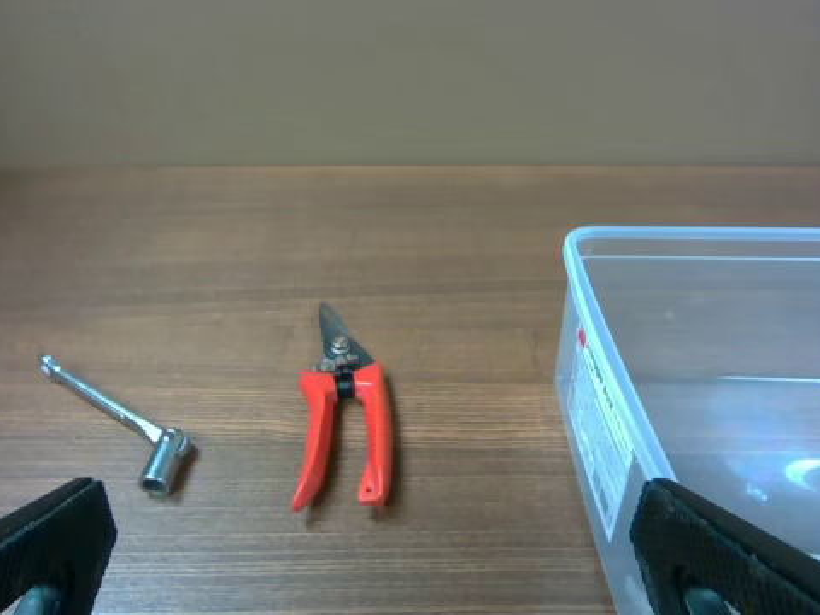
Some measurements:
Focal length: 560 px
Relative to the gripper, is the printed label at (605, 446) on the right or the left in this photo?
right
Toward which side of the frame must the printed label at (605, 446) be moved to get to the red pliers at (347, 374)? Say left or right.
left
In terms of distance from the camera, is the printed label at (605, 446) closer or farther than the container at (738, 378)?
closer
